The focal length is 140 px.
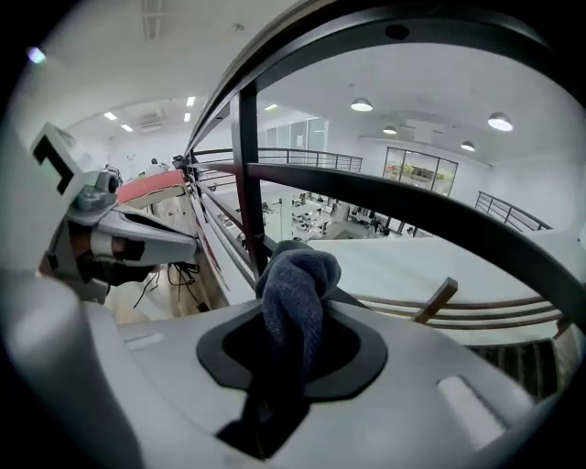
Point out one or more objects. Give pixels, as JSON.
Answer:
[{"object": "crumpled blue-grey cloth", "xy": [298, 284]}]

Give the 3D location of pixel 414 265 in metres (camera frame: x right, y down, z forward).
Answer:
(1.317, 0.399, 1.249)

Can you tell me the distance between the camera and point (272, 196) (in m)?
3.416

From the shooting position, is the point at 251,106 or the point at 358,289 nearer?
the point at 251,106

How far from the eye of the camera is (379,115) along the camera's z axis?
172.80 inches

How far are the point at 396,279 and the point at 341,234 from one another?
3716mm

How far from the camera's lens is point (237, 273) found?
2.765ft

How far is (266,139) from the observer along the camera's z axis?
6544 mm

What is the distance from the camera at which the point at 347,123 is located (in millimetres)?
4482

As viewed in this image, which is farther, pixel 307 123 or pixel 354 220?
pixel 354 220

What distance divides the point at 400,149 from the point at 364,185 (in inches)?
305.15

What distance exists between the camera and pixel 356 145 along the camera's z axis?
5.848 metres

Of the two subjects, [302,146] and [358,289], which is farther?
[302,146]

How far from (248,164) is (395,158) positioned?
308.62 inches

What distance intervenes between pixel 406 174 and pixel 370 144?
2337mm

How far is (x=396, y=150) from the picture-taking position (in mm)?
5253

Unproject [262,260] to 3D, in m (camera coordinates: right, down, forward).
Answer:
(-0.100, 0.089, 0.384)

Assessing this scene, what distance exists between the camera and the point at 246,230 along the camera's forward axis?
0.351 m
